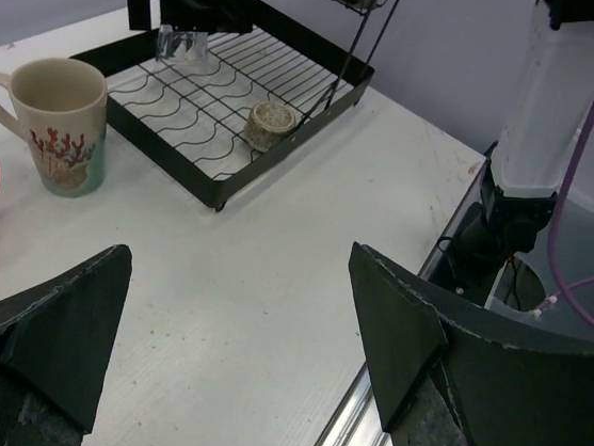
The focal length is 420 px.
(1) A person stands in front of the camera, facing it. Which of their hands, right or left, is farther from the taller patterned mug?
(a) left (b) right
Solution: a
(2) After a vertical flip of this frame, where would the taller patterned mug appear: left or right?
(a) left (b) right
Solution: a
